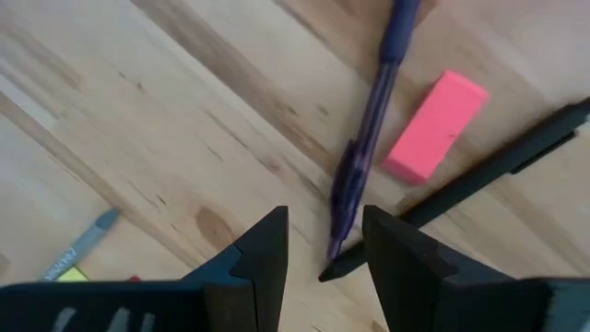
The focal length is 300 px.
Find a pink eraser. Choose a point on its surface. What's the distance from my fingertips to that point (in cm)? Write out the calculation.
Where the fingertips would meet: pixel (328, 218), depth ≈ 10.9 cm
Pink eraser: pixel (435, 124), depth ≈ 13.1 cm
Forward = object depth - fingertip depth = 13.1 - 10.9 = 2.2 cm
Right of the fingertips ≈ 4.9 cm
Down from the fingertips ≈ -3.7 cm
Distance = √(forward² + right² + down²) = √(2.2² + 4.9² + (-3.7)²) = 6.5 cm
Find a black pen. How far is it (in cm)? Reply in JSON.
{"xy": [498, 166], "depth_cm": 13.1}
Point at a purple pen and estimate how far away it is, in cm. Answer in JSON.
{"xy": [368, 130], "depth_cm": 13.6}
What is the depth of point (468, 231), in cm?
14.1
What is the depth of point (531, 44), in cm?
12.1
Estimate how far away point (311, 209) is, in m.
0.15
